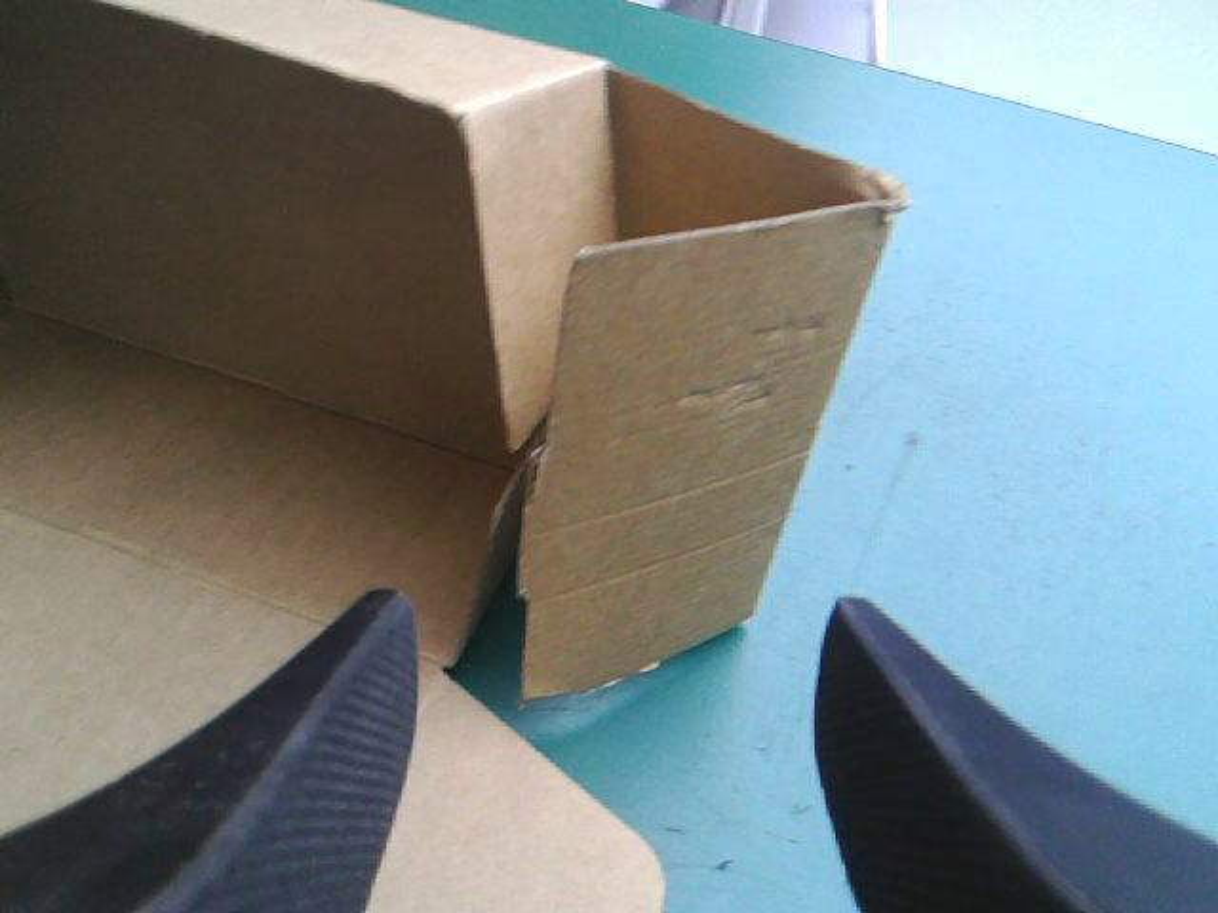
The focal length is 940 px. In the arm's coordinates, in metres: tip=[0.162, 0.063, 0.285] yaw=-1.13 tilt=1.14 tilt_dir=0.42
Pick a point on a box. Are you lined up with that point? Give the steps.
Box: pixel (301, 331)
Where the gripper would land, going straight down: below the image
Error right in the image ≈ -0.118 m
Error up in the image ≈ 0.231 m
Image right, in the arm's axes = (cos(yaw), sin(yaw)) = (cos(-1.13), sin(-1.13)) = (0.427, -0.904)
Image up, in the arm's axes = (-sin(yaw), cos(yaw)) = (0.904, 0.427)
Move = error right × image right + error up × image up = -0.118 × (0.427, -0.904) + 0.231 × (0.904, 0.427) = (0.158, 0.205) m
Target = tip + move = (0.162, 0.063) + (0.158, 0.205) = (0.320, 0.268) m
Length of the move = √(0.158² + 0.205²) = 0.259 m
Lined up (within 0.02 m)? 0.259 ≥ 0.02, so no
